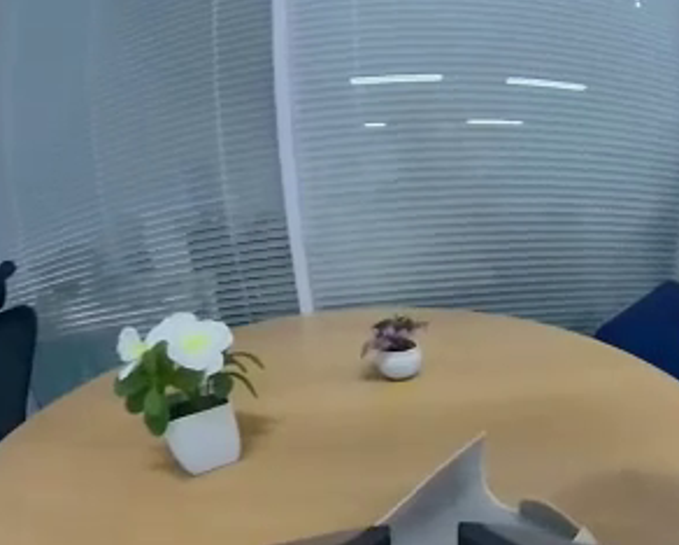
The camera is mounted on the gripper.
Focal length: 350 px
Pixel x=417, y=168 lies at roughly 84.1 centimeters from the camera.
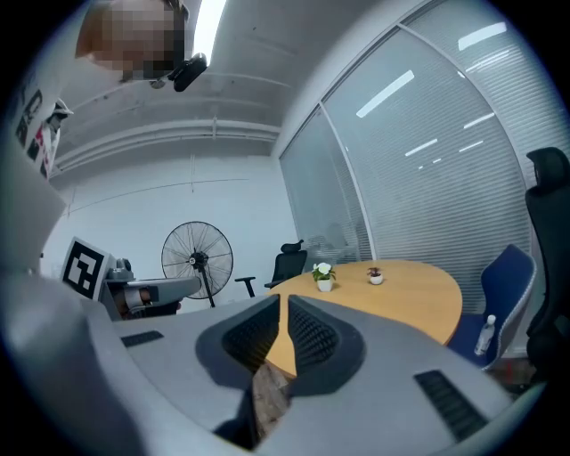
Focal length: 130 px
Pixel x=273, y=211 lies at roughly 205.3 centimeters from the camera.
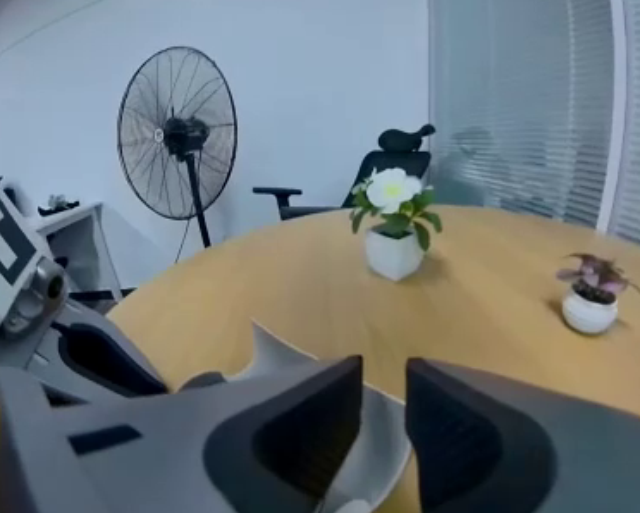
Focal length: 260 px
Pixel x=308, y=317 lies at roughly 30.7 centimeters from the camera.
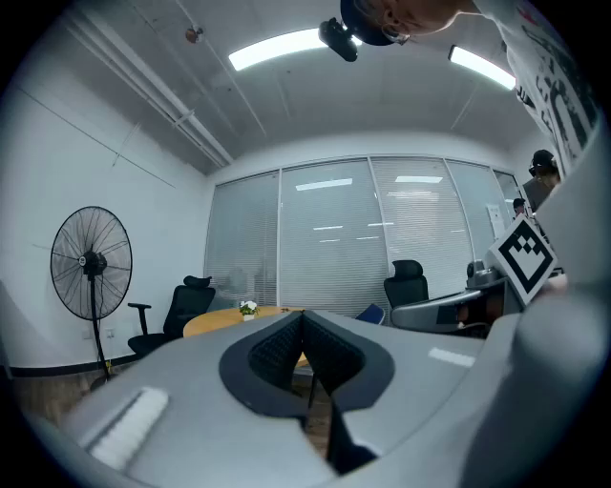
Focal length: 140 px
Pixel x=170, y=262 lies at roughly 134.7 centimeters from the camera.
